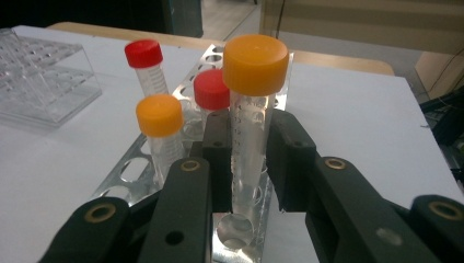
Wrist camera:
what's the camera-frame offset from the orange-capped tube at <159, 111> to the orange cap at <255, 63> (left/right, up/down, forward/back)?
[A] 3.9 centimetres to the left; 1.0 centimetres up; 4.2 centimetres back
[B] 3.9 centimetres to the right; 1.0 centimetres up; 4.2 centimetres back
B

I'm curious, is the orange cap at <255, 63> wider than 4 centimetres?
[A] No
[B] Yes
A

